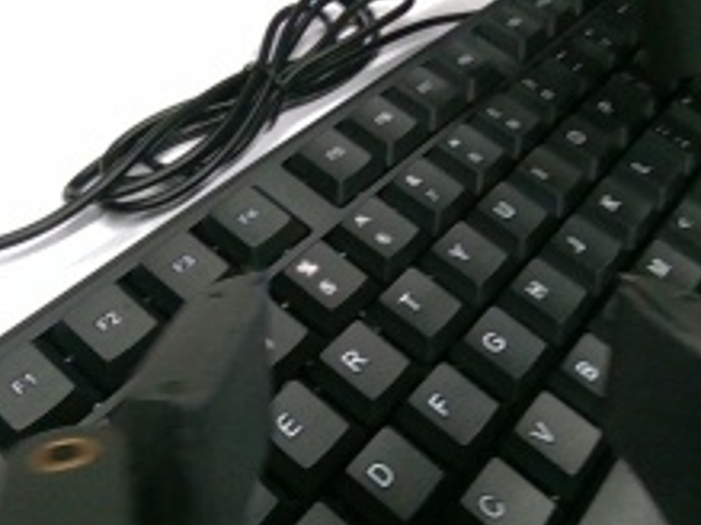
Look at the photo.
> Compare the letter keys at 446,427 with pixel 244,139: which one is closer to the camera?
The letter keys at 446,427.
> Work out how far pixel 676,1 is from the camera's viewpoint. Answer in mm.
152mm.
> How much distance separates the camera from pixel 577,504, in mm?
131mm.
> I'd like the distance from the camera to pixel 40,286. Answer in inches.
6.5in.
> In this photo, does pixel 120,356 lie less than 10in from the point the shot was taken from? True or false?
True.
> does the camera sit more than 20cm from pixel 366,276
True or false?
False.
